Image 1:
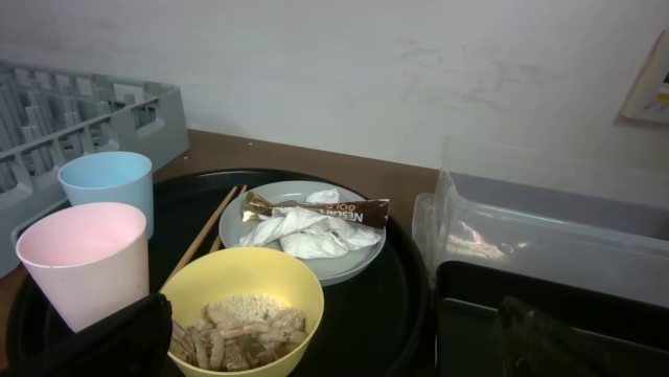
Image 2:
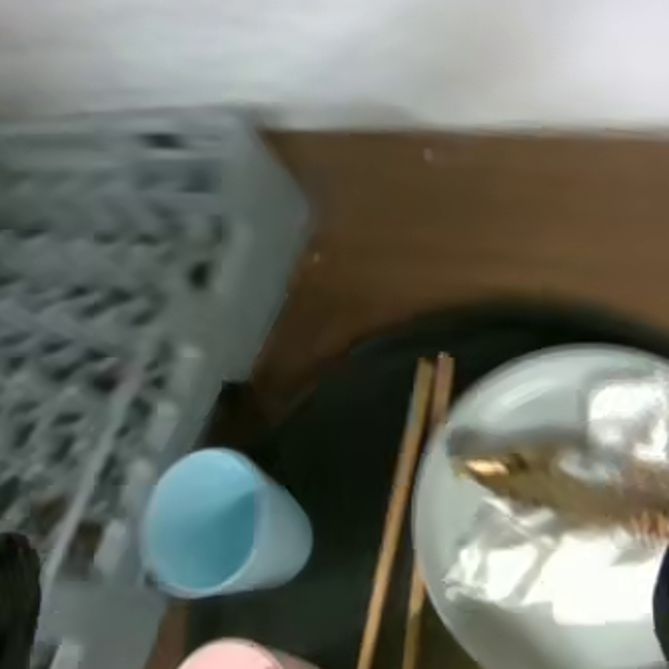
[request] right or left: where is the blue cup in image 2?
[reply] Left.
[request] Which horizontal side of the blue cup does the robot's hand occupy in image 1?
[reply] Right.
